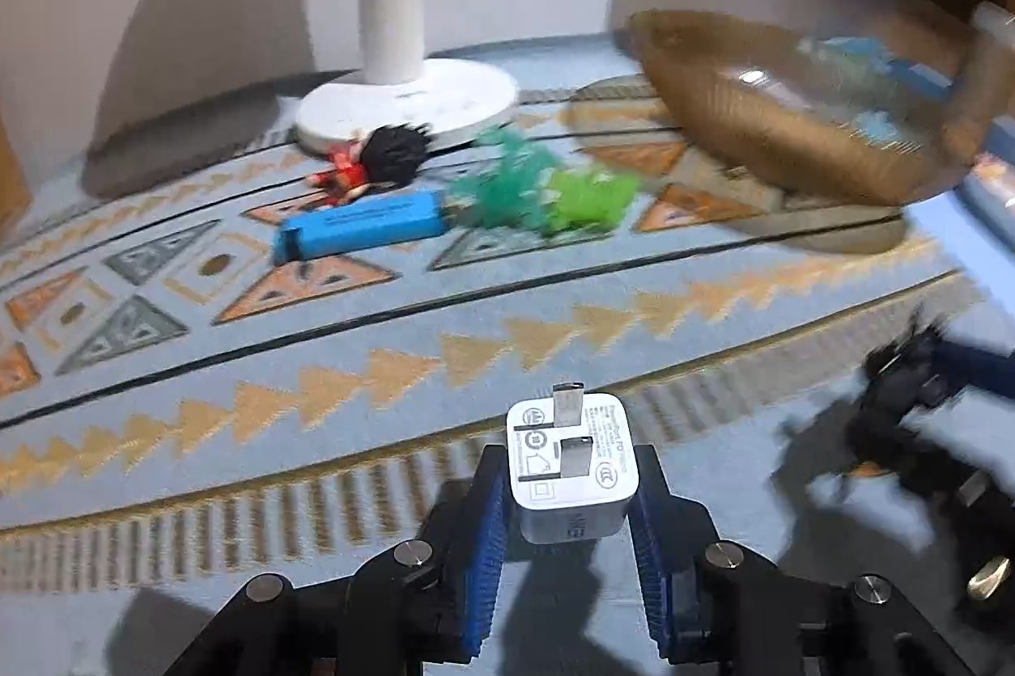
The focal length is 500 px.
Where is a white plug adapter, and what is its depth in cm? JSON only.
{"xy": [572, 469], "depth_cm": 10.0}
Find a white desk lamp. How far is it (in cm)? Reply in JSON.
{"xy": [456, 96], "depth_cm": 30.0}
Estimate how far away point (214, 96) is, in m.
0.314
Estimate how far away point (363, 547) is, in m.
0.124
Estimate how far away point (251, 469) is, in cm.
13.4
